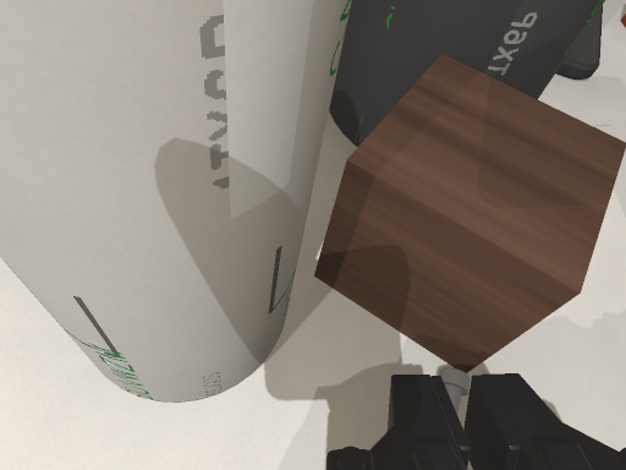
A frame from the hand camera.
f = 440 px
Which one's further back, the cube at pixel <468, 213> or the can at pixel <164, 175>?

the cube

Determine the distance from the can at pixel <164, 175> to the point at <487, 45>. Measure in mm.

approx. 104 mm

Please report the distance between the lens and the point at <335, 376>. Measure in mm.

approx. 116 mm

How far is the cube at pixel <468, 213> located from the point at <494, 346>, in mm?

approx. 38 mm

